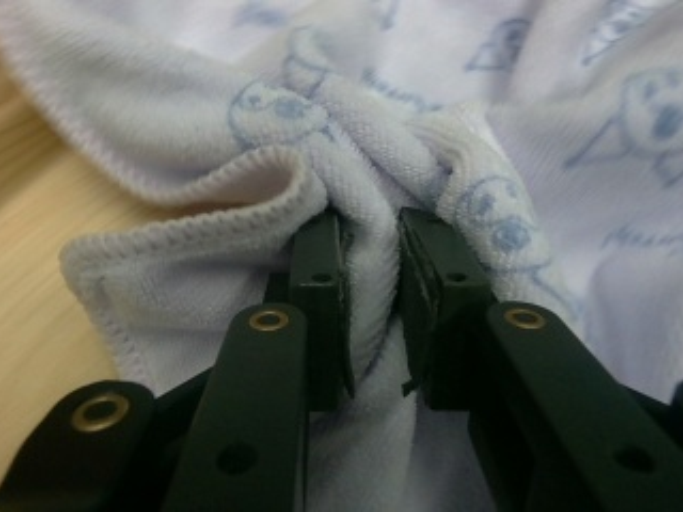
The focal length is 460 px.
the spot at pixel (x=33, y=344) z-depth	9.8 centimeters
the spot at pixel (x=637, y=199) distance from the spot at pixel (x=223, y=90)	10.5 centimeters
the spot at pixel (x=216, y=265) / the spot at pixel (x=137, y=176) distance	2.6 centimeters
